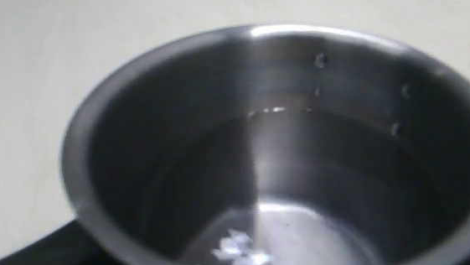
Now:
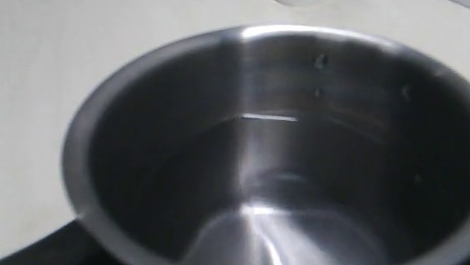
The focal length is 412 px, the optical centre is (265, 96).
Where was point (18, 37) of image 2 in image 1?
[37, 8]
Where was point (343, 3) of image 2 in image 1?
out of view
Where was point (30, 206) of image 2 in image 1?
[52, 157]
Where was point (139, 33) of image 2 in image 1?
out of view
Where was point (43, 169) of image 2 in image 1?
[64, 123]
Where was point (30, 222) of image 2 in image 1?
[52, 172]
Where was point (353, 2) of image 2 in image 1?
out of view
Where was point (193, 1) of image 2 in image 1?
out of view
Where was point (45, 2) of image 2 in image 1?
out of view
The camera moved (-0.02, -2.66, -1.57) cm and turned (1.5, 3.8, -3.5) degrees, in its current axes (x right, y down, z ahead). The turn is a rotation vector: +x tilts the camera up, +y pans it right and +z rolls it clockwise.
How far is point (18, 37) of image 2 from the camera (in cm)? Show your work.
In image 1: (37, 8)
Lens distortion: small
Corrected for the turn = (37, 8) rotated by (-1.5, -3.8, 3.5) degrees = (7, 1)
Parallax in y = 1 - 37 = -36 px
Pixels from centre = 1 - 96 = -95 px
Depth = (focal length × move down - pixels from centre × move ahead) / parallax = (412 × (-2.66) - (-95) × (-1.57)) / (-36) = (-1095.92 - 149.15) / (-36) = -1245.07 / (-36) = 34.6 cm
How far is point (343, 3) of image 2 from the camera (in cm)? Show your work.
In image 1: out of view, so can't triangulate
Depth ≈ 42.0 cm
